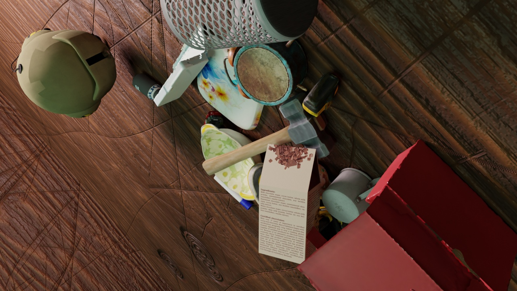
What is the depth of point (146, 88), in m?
0.99
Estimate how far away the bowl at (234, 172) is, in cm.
89.8
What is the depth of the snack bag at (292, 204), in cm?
69.2
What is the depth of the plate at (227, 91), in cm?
80.0
